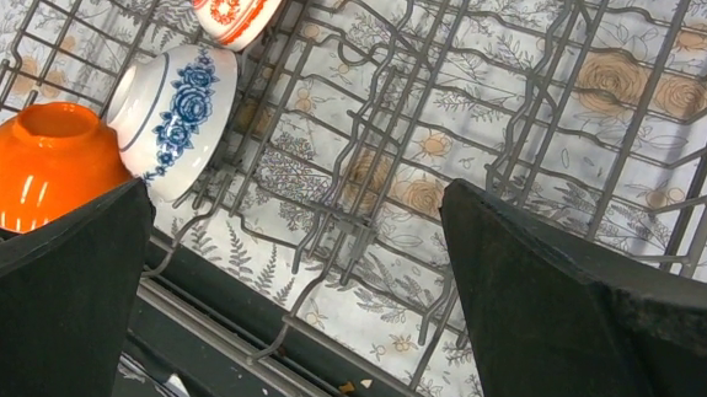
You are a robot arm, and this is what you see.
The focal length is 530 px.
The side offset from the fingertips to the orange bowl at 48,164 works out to 164 mm left.
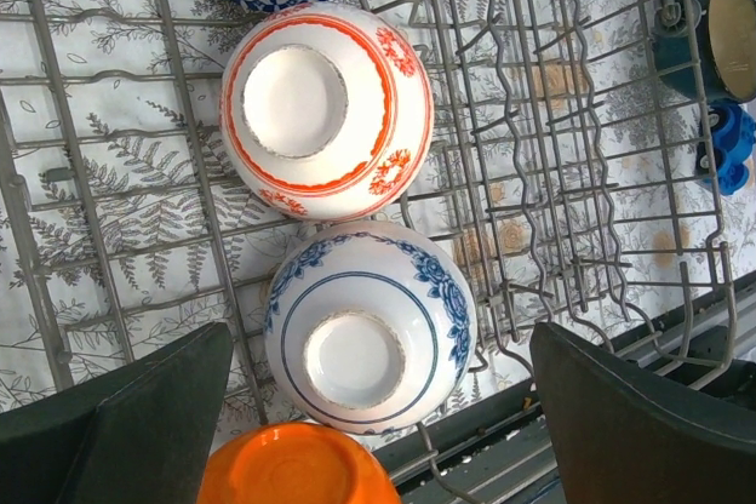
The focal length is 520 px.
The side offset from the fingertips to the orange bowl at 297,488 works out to 37 mm left.
